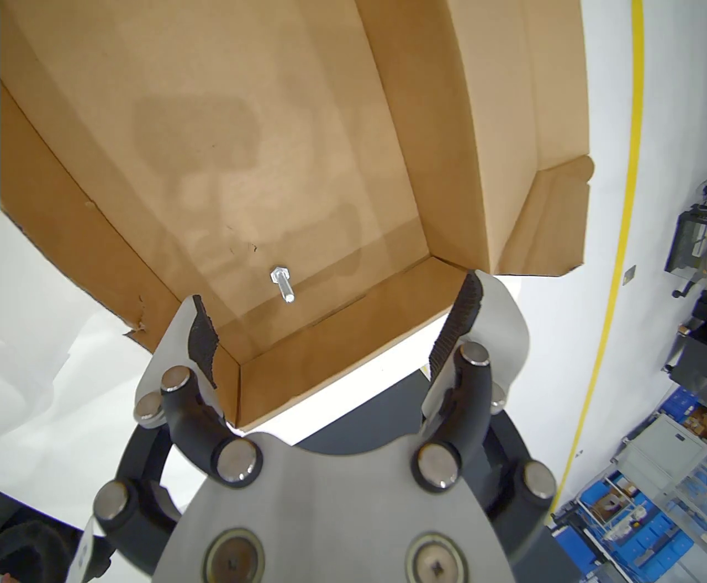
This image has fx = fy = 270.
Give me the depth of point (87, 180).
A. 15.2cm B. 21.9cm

A

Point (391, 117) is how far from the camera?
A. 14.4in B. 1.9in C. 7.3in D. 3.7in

C

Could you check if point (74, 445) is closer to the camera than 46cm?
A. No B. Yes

B

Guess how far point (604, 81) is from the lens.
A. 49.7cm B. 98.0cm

B

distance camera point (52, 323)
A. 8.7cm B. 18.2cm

B

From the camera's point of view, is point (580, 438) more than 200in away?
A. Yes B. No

B

